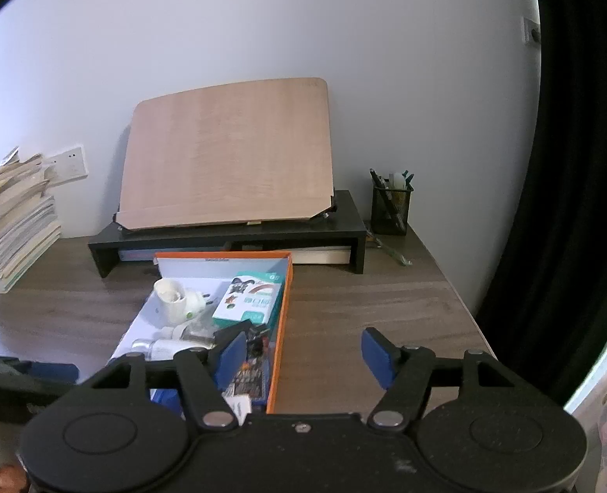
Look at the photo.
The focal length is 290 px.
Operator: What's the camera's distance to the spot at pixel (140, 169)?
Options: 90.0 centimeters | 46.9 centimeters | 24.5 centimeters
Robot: 46.9 centimeters
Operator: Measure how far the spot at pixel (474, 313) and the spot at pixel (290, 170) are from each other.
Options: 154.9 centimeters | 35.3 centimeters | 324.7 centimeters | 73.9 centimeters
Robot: 73.9 centimeters
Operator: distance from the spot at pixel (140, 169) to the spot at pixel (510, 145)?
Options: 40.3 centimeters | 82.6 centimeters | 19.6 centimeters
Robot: 82.6 centimeters
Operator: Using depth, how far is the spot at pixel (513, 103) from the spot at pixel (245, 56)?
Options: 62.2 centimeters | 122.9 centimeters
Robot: 62.2 centimeters
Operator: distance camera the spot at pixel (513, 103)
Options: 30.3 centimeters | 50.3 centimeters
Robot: 50.3 centimeters
